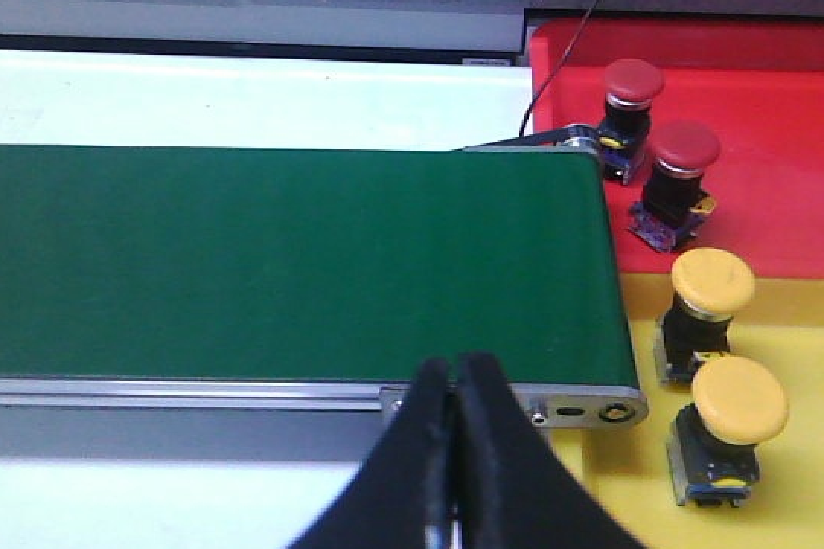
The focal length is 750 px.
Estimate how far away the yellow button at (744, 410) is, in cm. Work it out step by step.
Actual size ≈ 3.5 cm
Endpoints: (719, 359), (760, 441)
Apparent size = sqrt((760 - 719)^2 + (441 - 359)^2) = 92 px
Depth = focal length * actual size / apparent size = 750 * 3.5 / 92 = 28.5 cm
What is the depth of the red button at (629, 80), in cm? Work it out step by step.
Actual size ≈ 3.4 cm
Endpoints: (605, 80), (663, 80)
Apparent size = 663 - 605 = 58 px
Depth = focal length * actual size / apparent size = 750 * 3.4 / 58 = 44.0 cm
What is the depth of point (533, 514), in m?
0.07
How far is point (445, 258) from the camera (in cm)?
36.7
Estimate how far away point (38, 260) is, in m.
0.37
